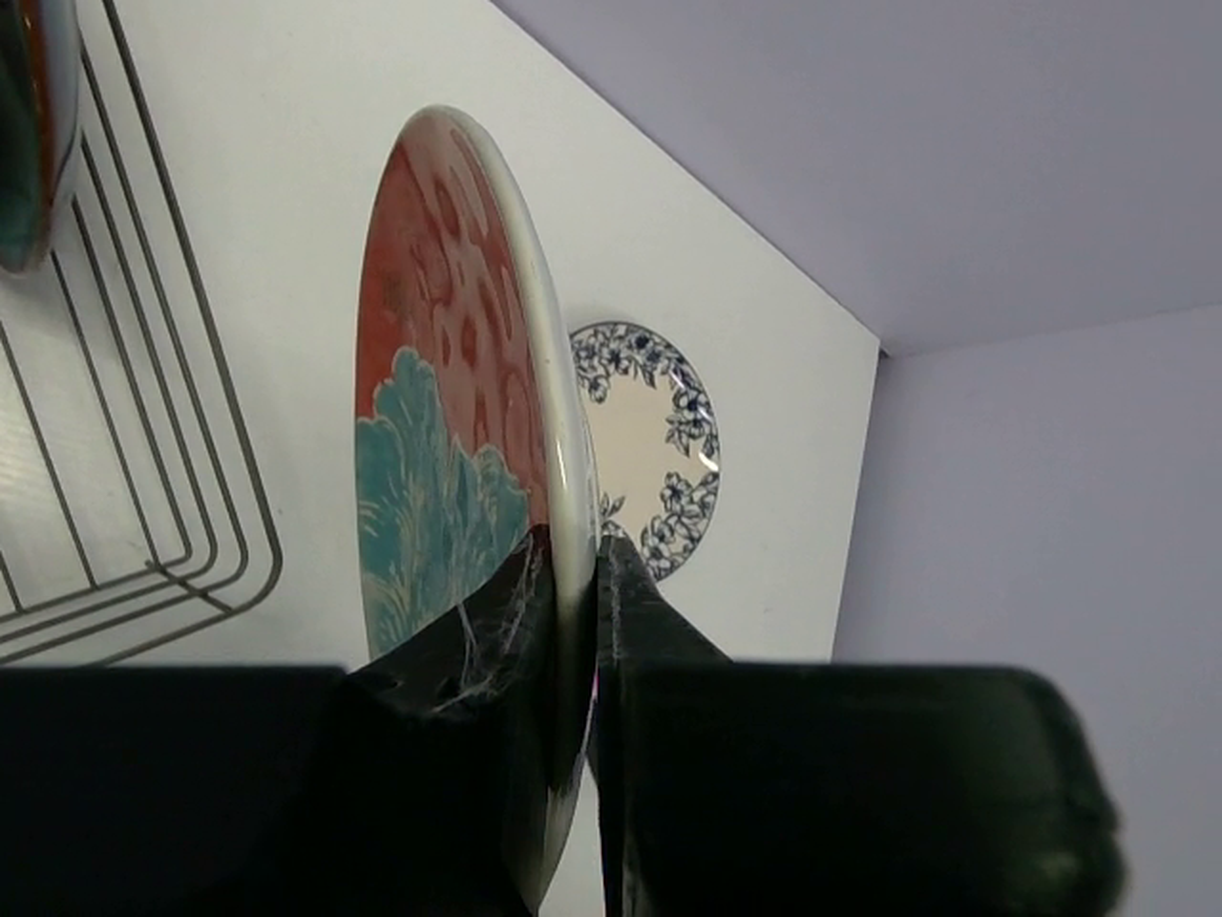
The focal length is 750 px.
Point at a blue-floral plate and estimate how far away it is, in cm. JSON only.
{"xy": [659, 449], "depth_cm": 65.4}
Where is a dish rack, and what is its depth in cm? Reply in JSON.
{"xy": [134, 478], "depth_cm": 40.3}
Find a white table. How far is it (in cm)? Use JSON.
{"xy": [325, 115], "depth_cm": 48.4}
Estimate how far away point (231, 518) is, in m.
0.434
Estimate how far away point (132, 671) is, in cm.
3.4
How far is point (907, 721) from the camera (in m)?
0.032
